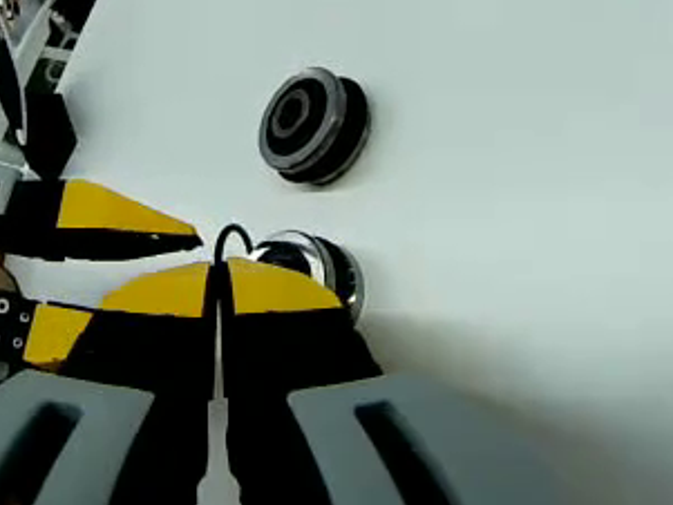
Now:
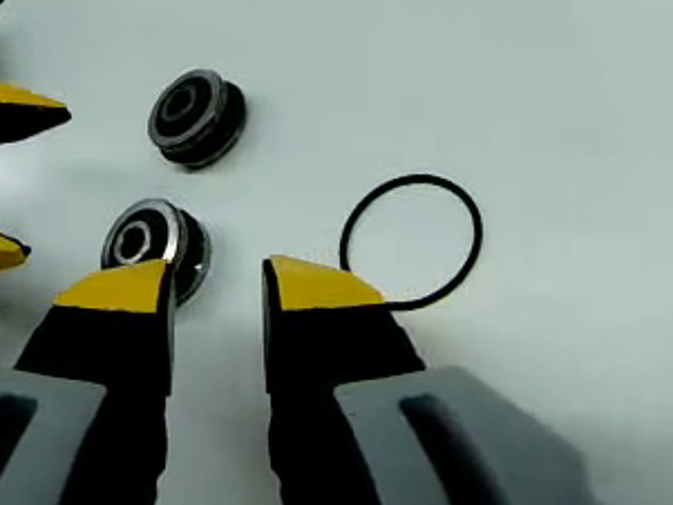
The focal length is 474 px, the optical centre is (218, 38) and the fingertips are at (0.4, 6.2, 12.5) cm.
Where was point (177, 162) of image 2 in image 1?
[301, 181]
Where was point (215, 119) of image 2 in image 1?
[338, 124]
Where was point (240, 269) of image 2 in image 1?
[396, 294]
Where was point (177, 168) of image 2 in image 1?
[303, 189]
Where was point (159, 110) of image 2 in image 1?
[269, 126]
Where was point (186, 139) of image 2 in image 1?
[308, 154]
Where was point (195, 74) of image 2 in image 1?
[302, 76]
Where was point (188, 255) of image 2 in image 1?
[339, 288]
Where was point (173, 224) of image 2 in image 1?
[312, 255]
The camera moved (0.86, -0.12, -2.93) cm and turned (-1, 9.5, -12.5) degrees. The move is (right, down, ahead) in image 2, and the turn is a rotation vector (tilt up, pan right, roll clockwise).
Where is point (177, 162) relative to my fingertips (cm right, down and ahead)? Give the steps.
Same point in image 1: (301, 181)
Lens distortion: too large to triangulate
Depth by eye ≈ 19.6 cm
Right of the camera = (x - centre x) * depth / focal length = (177 - 218) * 19.6 / 474 = -1.7 cm
Down from the camera = (y - centre y) * depth / focal length = (162 - 38) * 19.6 / 474 = 5.1 cm
Offset = (right, down, depth) - fingertips = (-1.7, 5.1, 19.6) - (0.4, 6.2, 12.5) = (-2.1, -1.1, 7.1) cm
Would closing now pinch that exact spot? no
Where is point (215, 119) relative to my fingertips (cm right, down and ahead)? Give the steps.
Same point in image 1: (338, 124)
Lens distortion: too large to triangulate
Depth by eye ≈ 18.7 cm
Right of the camera = (x - centre x) * depth / focal length = (215 - 218) * 18.7 / 474 = -0.1 cm
Down from the camera = (y - centre y) * depth / focal length = (119 - 38) * 18.7 / 474 = 3.2 cm
Offset = (right, down, depth) - fingertips = (-0.1, 3.2, 18.7) - (0.4, 6.2, 12.5) = (-0.5, -3.0, 6.2) cm
Would closing now pinch that exact spot? no
